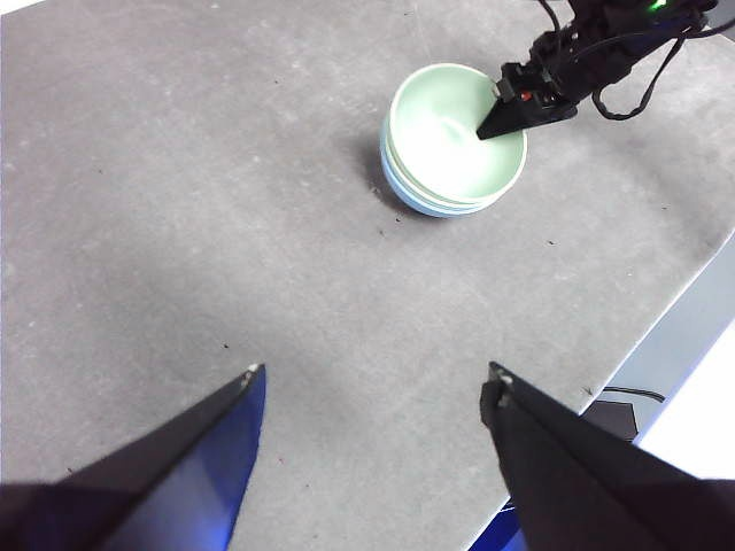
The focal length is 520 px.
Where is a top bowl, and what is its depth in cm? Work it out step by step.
Location: (442, 102)
Edges: (413, 75), (493, 196)
Span in the image = sqrt((493 - 413)^2 + (196 - 75)^2) = 145 px
Physical span: about 14.1 cm
Distance = focal length * physical span / span in the image = 520 * 14.1 / 145 = 50.6 cm
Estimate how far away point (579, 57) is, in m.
0.438
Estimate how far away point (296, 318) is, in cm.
48.5
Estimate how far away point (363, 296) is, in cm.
50.4
